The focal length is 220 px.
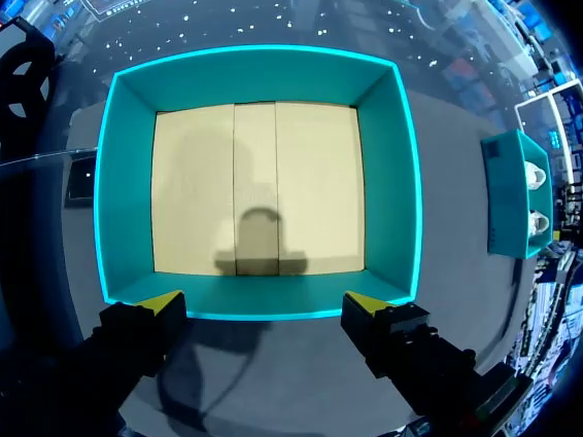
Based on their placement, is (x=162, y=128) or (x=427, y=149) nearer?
(x=162, y=128)

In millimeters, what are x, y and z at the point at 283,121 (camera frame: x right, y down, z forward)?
(-10, -155, 327)

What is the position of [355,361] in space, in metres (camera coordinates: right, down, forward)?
(0.136, 0.288, 0.360)

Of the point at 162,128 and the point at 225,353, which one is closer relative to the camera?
the point at 162,128

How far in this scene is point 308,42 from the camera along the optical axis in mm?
332

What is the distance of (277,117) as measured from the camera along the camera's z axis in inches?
12.82

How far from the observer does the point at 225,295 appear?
0.792 feet

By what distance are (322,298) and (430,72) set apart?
1.869 feet

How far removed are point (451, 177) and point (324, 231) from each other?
0.32 meters

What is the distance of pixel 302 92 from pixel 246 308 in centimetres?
30.9

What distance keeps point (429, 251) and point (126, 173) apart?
21.15 inches

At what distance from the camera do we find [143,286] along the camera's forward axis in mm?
234

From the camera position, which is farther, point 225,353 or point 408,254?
point 225,353

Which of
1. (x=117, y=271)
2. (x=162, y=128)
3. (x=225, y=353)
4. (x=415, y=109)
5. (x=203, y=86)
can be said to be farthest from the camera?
(x=415, y=109)

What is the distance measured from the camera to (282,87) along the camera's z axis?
28.2 cm

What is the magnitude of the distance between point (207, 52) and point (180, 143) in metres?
0.17

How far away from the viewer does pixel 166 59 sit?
17.8 cm

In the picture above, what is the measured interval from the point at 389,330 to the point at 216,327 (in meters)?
0.34

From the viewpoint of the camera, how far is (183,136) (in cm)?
30.8

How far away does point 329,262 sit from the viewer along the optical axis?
0.34 metres

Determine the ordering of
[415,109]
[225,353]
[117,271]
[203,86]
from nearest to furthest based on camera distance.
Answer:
[117,271] → [203,86] → [225,353] → [415,109]

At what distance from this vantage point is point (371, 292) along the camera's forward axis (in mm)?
245

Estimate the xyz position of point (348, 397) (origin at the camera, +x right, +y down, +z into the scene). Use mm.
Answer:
(142, 409, 362)
